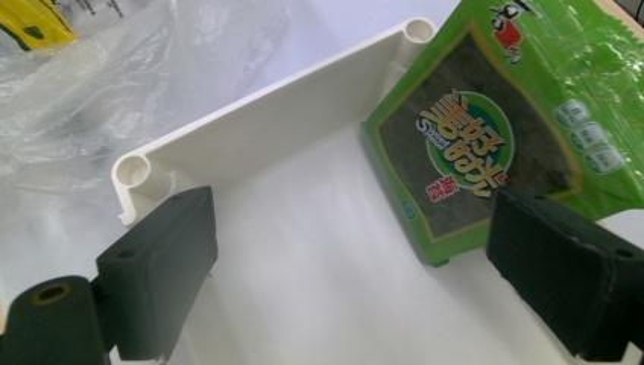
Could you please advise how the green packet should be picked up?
Gently, without crushing it
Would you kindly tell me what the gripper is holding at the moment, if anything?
The gripper does not appear to be holding anything, as its jaws are open.
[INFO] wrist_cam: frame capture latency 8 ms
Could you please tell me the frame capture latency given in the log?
The frame capture latency in the log is 8 ms.
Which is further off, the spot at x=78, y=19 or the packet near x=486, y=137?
spot at x=78, y=19
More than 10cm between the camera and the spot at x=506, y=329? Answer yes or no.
Yes
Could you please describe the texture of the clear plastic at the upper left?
The clear plastic looks crinkled and shiny.
